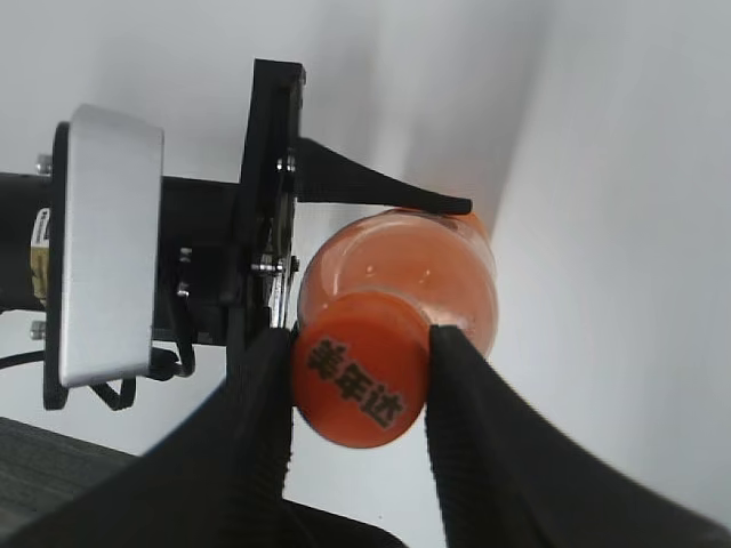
> The gripper should point straight at the bottle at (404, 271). How far must it move in each in-plane direction? Answer in a sentence.
The move is 0.5 inches to the right and 0.2 inches up.
> Could you tell me the side and height adjustment to line the gripper up with the cap at (361, 356)? Reply in plain English.
0.0 inches to the left and 0.3 inches up, then it's aligned.
> How far should the end effector advance along its axis to be level with the bottle? Tell me briefly.
The bottle: 1.4 inches.
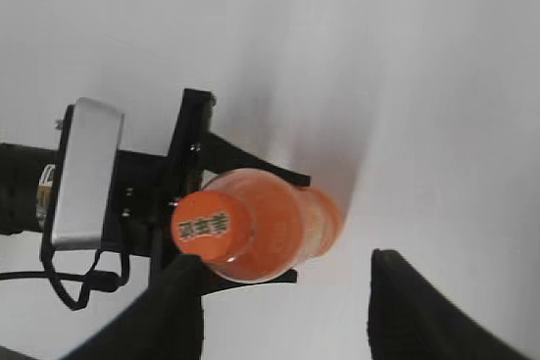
> How far should the end effector advance along its axis to be level with the cap? Tell me briefly.
The cap: 2.9 inches.
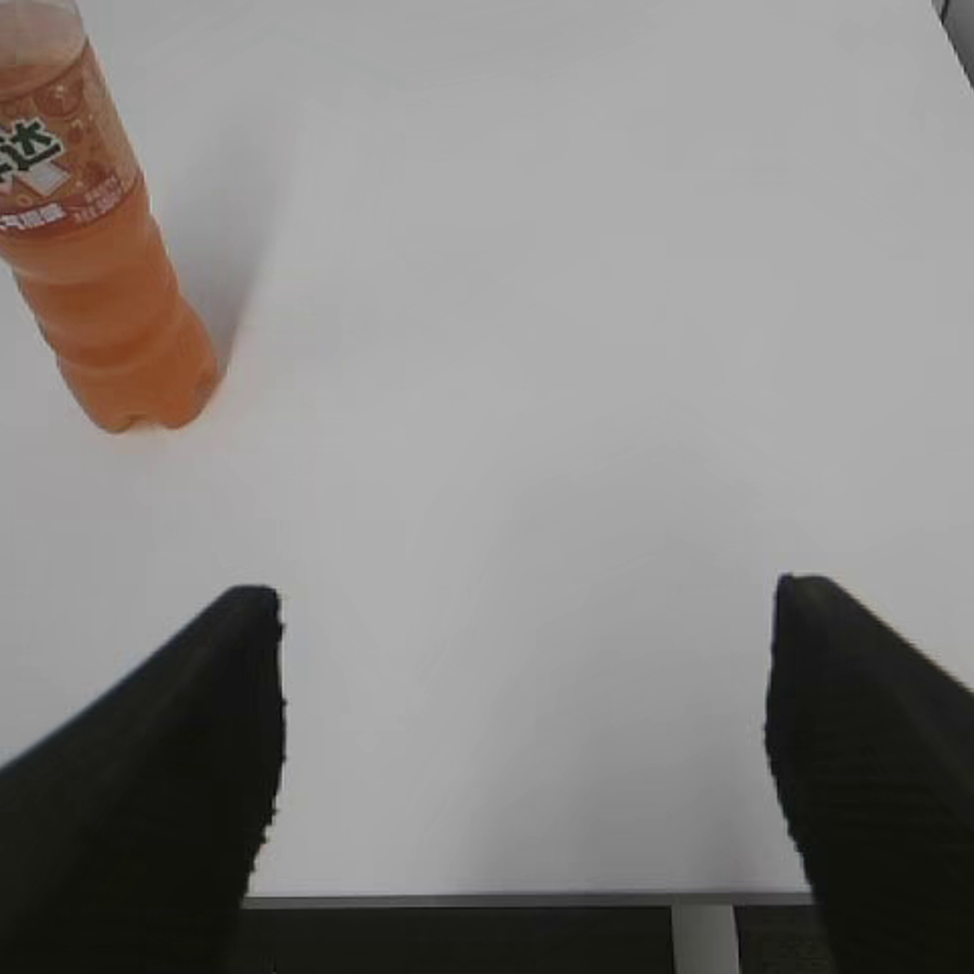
> How far should the end effector advance along its axis to be level with the bottle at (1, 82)? Tell me briefly.
The bottle: 9.8 inches.
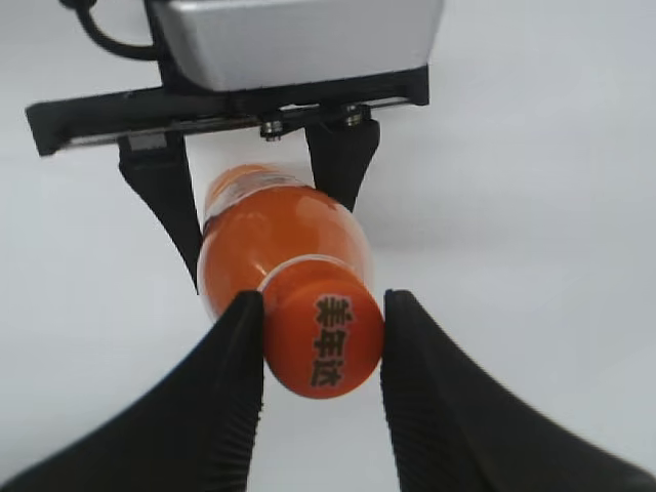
> How far should the end effector advance along its axis to be level with the bottle? Tell me briefly.
The bottle: 1.5 inches.
